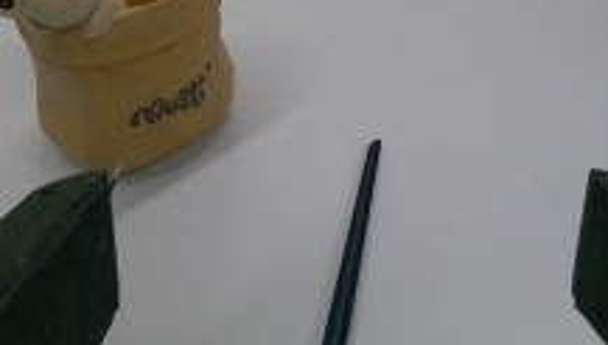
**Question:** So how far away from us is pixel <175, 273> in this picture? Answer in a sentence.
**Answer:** From the viewpoint of this photo, pixel <175, 273> is 0.229 m away.

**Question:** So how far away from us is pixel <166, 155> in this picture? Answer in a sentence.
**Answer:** From the viewpoint of this photo, pixel <166, 155> is 0.257 m away.

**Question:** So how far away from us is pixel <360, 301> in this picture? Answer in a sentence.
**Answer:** From the viewpoint of this photo, pixel <360, 301> is 0.222 m away.

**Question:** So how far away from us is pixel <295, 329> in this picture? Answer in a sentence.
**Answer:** From the viewpoint of this photo, pixel <295, 329> is 0.215 m away.

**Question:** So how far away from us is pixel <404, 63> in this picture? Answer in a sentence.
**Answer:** From the viewpoint of this photo, pixel <404, 63> is 0.305 m away.

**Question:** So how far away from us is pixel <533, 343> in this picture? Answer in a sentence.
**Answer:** From the viewpoint of this photo, pixel <533, 343> is 0.213 m away.

